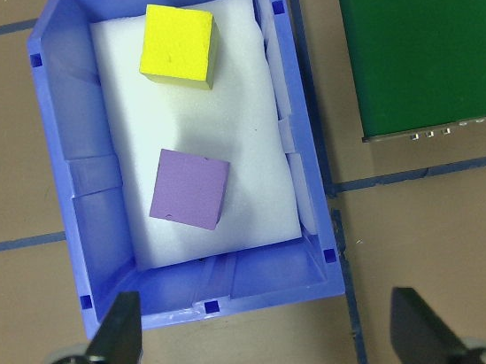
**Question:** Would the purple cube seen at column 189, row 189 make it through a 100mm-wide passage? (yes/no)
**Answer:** yes

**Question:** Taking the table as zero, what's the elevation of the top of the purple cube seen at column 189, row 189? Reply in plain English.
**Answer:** The top of the purple cube seen at column 189, row 189 is 94mm above the table.

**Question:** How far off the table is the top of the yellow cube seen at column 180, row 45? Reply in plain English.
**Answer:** The top of the yellow cube seen at column 180, row 45 is 94mm above the table.

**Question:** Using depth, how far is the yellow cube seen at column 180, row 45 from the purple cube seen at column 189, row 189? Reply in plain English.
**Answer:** Taking depth into account, the yellow cube seen at column 180, row 45 and the purple cube seen at column 189, row 189 are 125mm apart.

